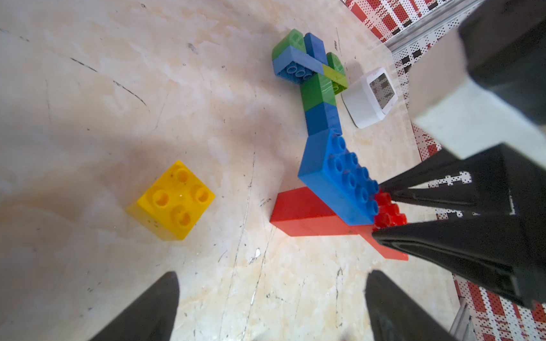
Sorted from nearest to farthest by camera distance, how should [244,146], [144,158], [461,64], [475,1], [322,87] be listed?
[461,64] → [144,158] → [244,146] → [322,87] → [475,1]

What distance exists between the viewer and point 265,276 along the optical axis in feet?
0.651

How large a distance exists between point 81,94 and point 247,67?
0.154 m

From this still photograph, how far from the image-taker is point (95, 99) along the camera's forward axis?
14.0 centimetres

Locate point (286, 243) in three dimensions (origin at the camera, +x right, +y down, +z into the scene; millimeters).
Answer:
(14, 69, 224)

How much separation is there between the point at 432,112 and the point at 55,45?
0.205m

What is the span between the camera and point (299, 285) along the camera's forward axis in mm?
223

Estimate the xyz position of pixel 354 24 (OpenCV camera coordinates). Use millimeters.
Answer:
(199, -336, 517)

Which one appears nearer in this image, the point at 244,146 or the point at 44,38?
the point at 44,38

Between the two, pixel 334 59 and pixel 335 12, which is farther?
pixel 335 12

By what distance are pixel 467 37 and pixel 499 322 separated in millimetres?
790

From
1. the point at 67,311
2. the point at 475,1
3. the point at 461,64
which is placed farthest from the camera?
the point at 475,1

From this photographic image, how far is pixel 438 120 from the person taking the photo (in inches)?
2.66

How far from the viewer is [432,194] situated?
0.534 feet

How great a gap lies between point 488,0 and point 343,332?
0.289m

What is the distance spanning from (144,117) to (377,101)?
341mm

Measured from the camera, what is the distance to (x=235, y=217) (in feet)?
0.626

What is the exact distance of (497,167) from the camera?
12.5 centimetres

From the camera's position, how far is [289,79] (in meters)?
0.285

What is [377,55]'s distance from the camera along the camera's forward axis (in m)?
0.580

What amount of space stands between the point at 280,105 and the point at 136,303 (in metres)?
0.230

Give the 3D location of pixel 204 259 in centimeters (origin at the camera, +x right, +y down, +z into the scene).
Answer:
(-5.2, 6.2, 16.6)

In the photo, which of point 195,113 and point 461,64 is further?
point 195,113
